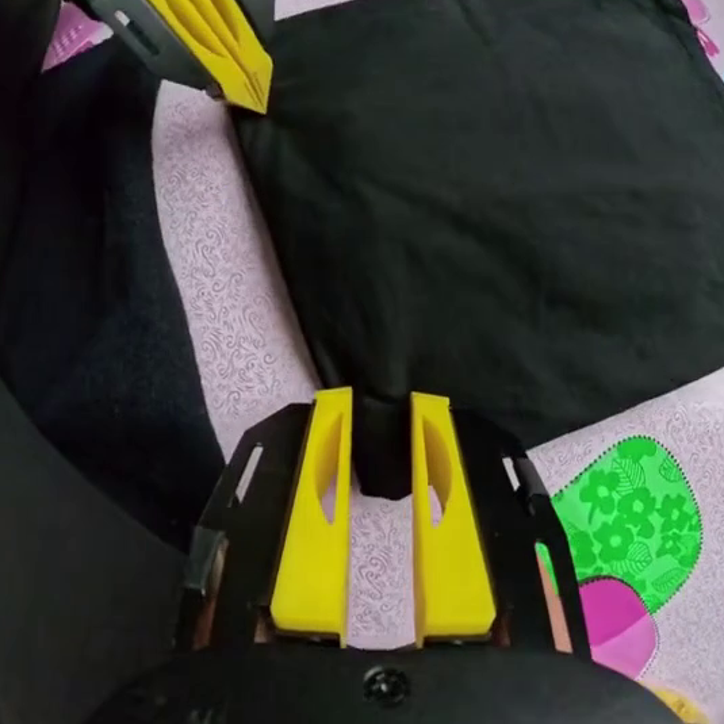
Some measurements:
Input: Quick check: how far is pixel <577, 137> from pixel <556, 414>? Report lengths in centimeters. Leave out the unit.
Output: 17.8
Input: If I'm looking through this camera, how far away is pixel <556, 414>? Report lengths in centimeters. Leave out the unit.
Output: 20.0
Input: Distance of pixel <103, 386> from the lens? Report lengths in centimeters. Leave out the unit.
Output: 19.2
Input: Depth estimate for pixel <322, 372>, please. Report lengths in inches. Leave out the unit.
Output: 8.2
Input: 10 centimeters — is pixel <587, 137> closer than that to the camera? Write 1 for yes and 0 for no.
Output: 0
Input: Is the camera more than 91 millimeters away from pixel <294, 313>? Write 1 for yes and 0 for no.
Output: 1
